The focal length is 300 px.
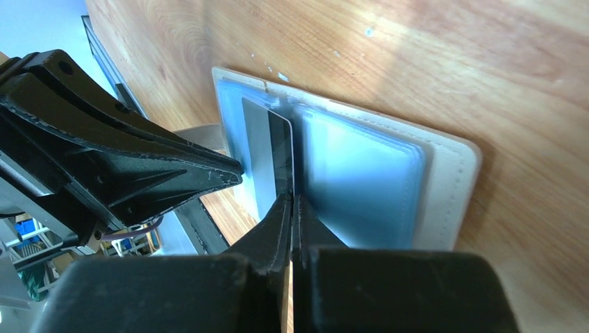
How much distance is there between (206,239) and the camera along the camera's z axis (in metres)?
0.356

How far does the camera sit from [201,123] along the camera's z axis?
0.823 ft

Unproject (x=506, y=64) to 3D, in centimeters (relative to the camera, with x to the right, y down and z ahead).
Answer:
(5.2, -2.4, 7.2)

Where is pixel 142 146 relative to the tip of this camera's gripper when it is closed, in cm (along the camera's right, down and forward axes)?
(-7.7, -2.8, 1.6)

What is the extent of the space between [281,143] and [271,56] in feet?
0.139

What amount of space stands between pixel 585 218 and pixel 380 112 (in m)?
0.061

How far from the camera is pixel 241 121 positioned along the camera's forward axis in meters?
0.175

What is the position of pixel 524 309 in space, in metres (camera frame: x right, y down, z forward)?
(0.070, 0.043, 0.088)

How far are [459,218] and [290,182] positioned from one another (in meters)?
0.080

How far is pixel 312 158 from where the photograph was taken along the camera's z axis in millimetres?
137

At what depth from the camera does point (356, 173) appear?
0.117m

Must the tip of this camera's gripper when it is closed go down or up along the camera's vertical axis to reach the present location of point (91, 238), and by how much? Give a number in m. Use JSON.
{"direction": "down", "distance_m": 0.025}

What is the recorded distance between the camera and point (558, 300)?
80mm

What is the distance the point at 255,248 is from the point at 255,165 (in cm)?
10.3

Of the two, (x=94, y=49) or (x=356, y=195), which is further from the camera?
(x=94, y=49)

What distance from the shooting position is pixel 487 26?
0.072m

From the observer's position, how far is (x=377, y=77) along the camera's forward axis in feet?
0.334

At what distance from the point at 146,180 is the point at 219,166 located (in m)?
0.044

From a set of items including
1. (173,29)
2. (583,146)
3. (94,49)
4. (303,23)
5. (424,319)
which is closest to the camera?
(424,319)

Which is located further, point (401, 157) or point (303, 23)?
point (303, 23)

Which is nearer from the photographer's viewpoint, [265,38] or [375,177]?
[375,177]

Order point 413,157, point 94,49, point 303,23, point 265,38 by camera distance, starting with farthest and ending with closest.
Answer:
point 94,49
point 265,38
point 303,23
point 413,157

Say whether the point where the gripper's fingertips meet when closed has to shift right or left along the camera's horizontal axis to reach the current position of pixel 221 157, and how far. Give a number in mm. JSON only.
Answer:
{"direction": "left", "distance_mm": 39}

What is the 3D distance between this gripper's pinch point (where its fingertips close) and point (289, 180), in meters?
0.012

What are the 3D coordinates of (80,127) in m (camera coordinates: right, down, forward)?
(-0.104, -0.019, 0.145)

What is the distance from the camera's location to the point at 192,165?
0.177 metres

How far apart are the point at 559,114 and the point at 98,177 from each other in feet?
0.659
